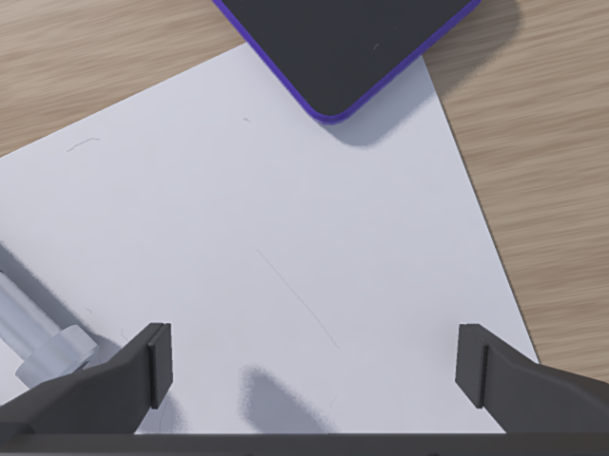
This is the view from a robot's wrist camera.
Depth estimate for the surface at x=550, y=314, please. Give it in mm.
140 mm
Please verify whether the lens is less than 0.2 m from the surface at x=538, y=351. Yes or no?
yes
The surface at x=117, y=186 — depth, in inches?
5.7 in
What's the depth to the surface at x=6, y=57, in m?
0.144 m
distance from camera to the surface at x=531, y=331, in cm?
14.1 cm
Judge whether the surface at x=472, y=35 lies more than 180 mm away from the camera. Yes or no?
no
